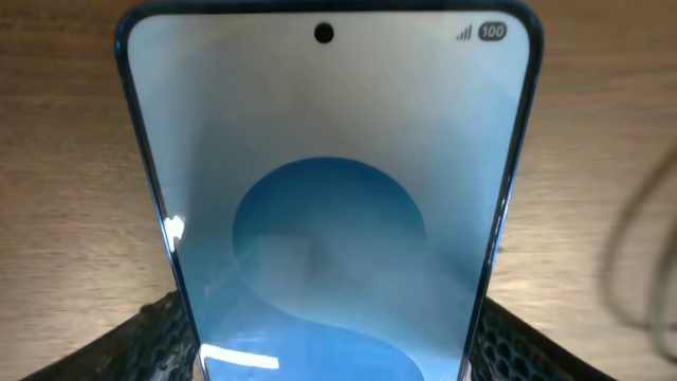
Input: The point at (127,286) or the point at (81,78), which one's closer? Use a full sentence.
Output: Weighing the point at (81,78) against the point at (127,286) for camera distance, the nearer is the point at (81,78).
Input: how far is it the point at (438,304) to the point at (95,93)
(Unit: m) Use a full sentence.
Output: The vector from the point at (438,304) to the point at (95,93) has a length of 0.130 meters.
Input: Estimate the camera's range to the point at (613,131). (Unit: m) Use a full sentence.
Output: The scene depth at the point at (613,131) is 0.141 meters.
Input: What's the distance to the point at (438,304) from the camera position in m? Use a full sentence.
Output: The distance between the lens and the point at (438,304) is 0.080 meters.
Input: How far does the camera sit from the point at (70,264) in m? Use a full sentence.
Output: Along the camera's viewing axis, the point at (70,264) is 0.143 meters out.
